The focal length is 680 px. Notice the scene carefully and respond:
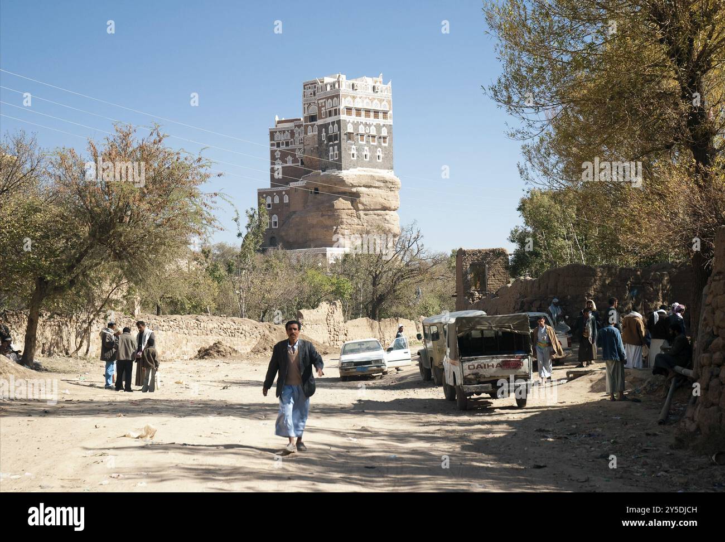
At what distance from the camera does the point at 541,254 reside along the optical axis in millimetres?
43094

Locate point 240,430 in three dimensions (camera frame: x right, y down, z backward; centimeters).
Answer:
(-219, 286, -1220)

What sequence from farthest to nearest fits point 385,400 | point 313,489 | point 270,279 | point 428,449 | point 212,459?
point 270,279
point 385,400
point 428,449
point 212,459
point 313,489

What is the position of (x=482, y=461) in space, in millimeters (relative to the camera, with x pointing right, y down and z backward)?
(1726, 2748, -9844)

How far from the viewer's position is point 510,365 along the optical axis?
15.1 meters

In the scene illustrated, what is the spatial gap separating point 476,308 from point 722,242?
855 inches

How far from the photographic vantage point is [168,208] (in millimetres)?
22969

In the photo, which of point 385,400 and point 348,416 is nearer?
point 348,416

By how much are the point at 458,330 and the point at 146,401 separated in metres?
8.01

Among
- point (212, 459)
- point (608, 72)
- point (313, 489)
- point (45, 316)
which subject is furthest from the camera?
point (45, 316)

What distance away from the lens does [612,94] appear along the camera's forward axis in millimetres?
14586

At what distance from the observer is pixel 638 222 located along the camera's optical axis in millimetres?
15398

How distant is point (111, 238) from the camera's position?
72.8 feet

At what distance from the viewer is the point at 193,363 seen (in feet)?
113

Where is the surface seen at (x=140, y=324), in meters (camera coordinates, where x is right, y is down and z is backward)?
(-5.93, 1.44, -18.23)

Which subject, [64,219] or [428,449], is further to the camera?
[64,219]

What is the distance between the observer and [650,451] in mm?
9984

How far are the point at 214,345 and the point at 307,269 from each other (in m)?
30.4

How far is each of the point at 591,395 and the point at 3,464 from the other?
1218 centimetres

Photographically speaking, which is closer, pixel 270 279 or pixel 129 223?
pixel 129 223

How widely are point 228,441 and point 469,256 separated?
77.4ft

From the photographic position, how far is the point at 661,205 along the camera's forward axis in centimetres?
1453

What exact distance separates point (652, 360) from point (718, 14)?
7781 millimetres
